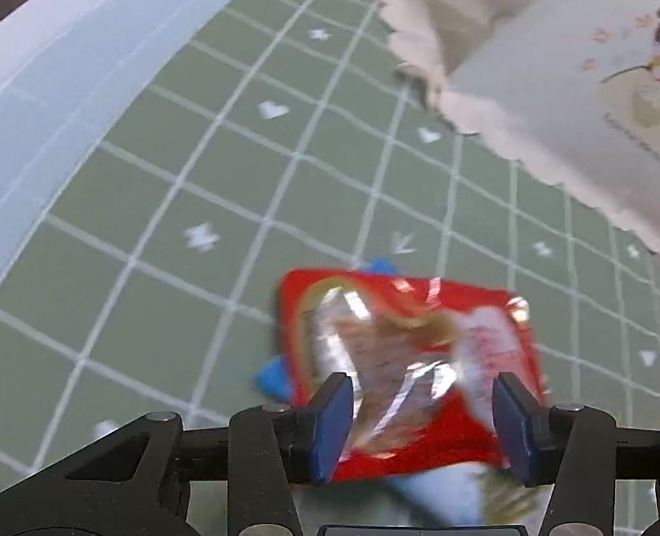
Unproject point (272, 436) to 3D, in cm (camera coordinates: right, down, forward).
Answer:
(-1.1, 3.0, 9.0)

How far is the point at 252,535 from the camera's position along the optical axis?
0.210 feet

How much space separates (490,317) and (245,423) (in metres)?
0.18

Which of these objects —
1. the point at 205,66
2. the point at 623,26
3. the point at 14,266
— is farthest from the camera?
the point at 623,26

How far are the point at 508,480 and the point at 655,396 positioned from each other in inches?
6.61

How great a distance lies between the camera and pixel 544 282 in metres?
0.32

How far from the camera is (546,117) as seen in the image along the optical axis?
1.236 ft

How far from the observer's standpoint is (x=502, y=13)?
51.4cm

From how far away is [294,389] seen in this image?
209 millimetres

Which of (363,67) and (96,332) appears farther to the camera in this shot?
(363,67)

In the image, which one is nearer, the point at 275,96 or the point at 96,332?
the point at 96,332

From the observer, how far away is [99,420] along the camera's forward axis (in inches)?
7.18

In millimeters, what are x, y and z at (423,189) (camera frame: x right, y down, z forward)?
(56, -48, 315)

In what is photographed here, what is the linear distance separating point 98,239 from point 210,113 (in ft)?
0.33

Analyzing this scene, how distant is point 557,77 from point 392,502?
0.33 m

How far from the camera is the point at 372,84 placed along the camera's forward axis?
13.78 inches

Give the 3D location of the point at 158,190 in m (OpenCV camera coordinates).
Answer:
(-0.084, -0.036, 0.244)

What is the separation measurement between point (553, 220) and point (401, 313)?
0.19 meters

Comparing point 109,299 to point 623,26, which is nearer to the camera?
point 109,299

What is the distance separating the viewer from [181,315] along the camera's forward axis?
0.22 metres

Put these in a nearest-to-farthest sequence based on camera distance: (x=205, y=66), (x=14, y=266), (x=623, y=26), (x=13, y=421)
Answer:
(x=13, y=421)
(x=14, y=266)
(x=205, y=66)
(x=623, y=26)

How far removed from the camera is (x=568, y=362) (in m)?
0.29
